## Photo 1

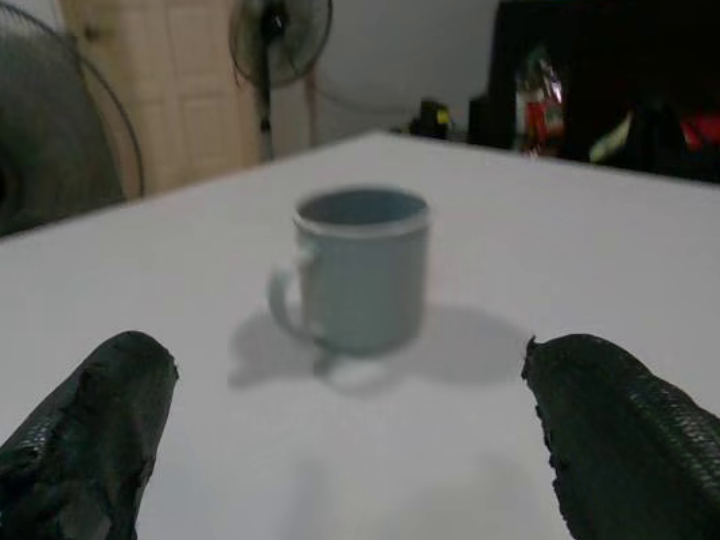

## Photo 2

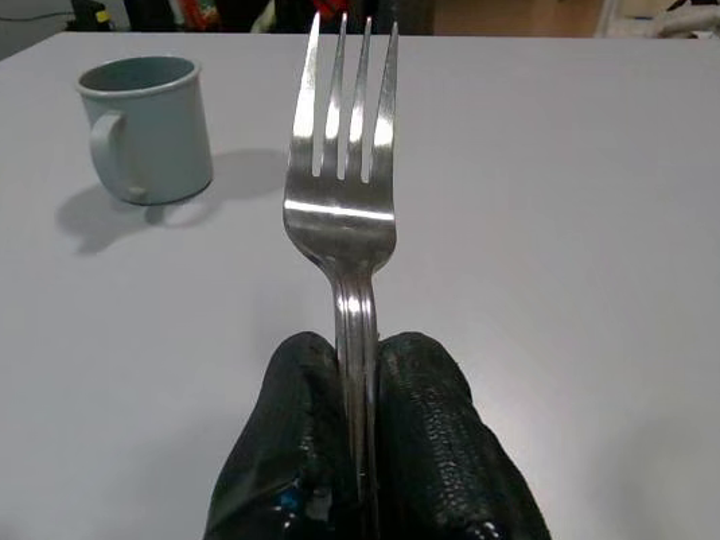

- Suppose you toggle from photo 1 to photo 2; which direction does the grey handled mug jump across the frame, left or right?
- left
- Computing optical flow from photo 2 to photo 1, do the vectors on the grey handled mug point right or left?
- right
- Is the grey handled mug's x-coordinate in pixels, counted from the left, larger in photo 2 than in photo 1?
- no
